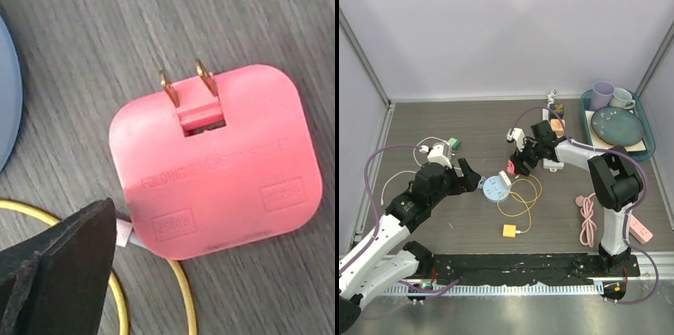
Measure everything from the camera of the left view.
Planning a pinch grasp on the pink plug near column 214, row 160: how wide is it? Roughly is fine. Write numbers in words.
six centimetres
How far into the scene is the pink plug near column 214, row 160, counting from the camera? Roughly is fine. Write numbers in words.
fifteen centimetres
